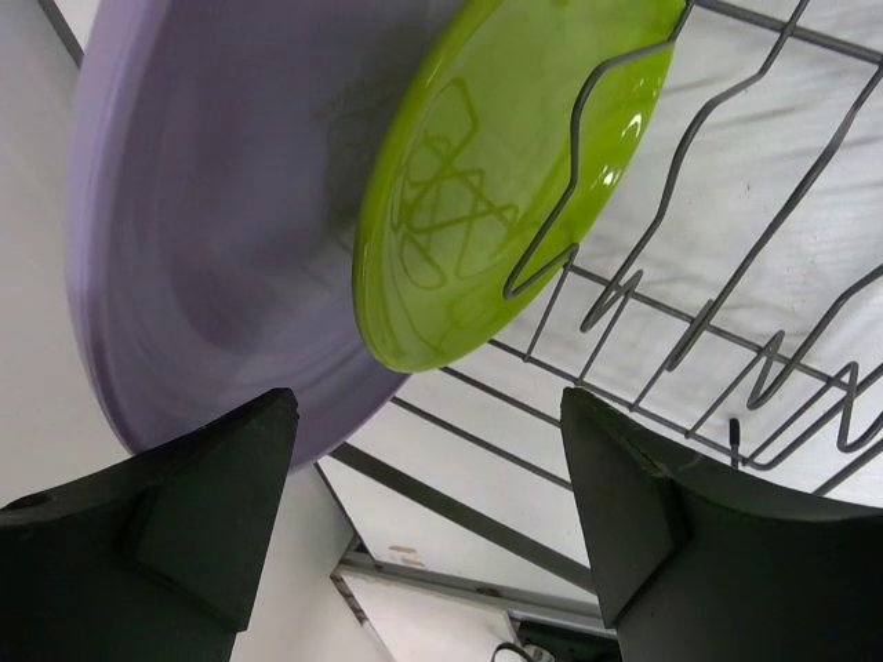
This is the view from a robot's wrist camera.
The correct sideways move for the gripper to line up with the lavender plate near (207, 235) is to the left.
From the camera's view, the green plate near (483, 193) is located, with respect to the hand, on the right.
